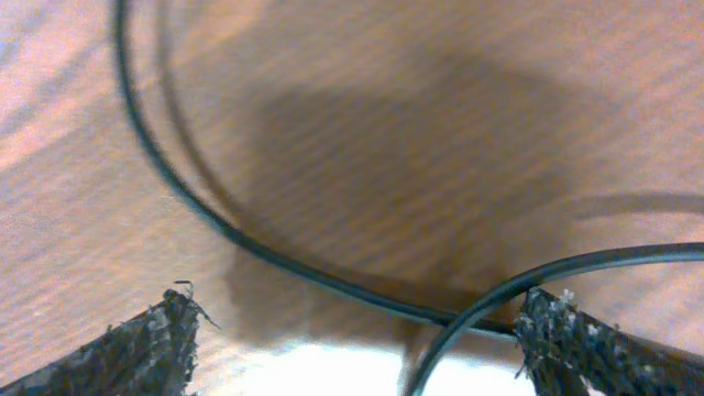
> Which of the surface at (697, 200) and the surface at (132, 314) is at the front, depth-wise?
In the depth comparison of the surface at (697, 200) and the surface at (132, 314), the closer one is the surface at (697, 200).
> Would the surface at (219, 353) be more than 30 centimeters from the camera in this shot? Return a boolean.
False
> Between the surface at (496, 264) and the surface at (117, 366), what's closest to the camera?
Measured from the camera, the closer of the surface at (496, 264) and the surface at (117, 366) is the surface at (117, 366).
